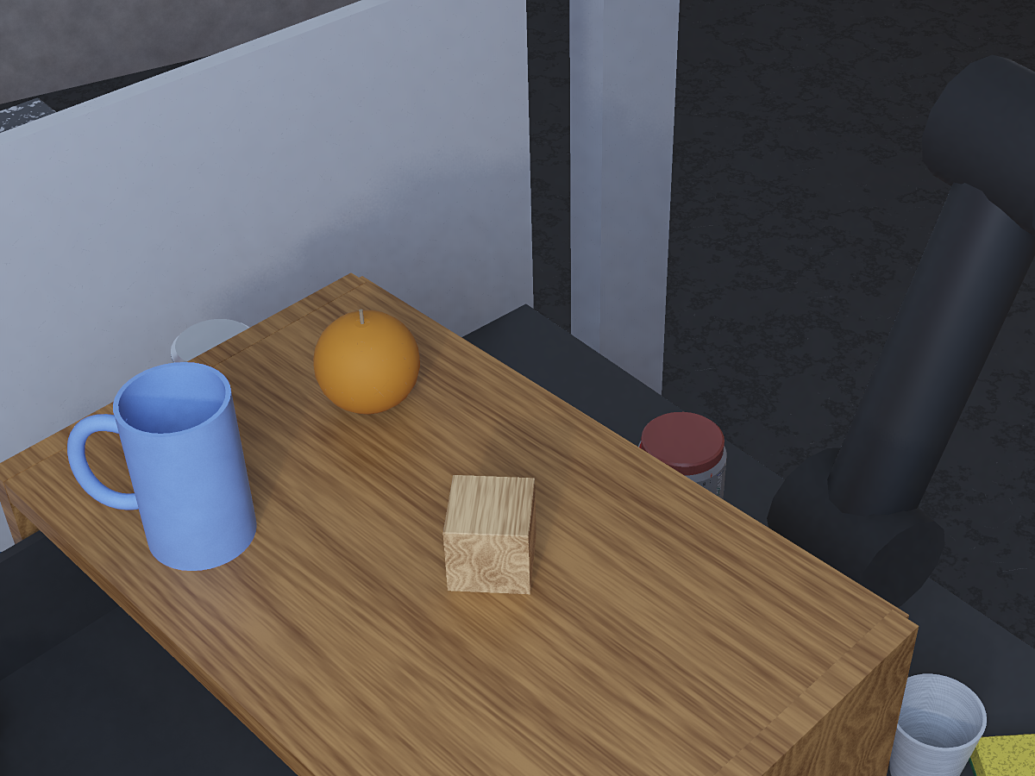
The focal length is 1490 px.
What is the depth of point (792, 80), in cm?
409.4
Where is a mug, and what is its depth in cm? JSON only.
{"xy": [177, 467], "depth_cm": 83.3}
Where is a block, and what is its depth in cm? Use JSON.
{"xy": [490, 534], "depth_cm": 83.5}
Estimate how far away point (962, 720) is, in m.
1.26
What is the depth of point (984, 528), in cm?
275.1
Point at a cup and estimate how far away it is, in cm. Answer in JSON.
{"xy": [936, 724], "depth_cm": 128.0}
